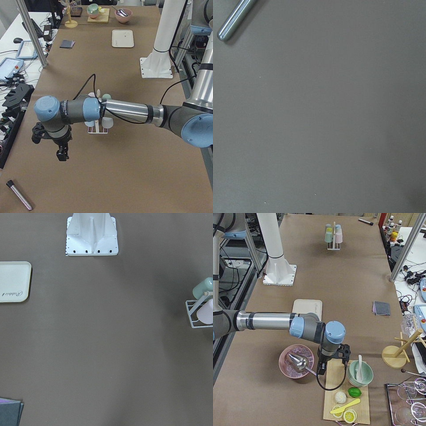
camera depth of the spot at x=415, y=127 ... 419 mm
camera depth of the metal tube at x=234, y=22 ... 416 mm
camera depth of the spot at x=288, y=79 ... 428 mm
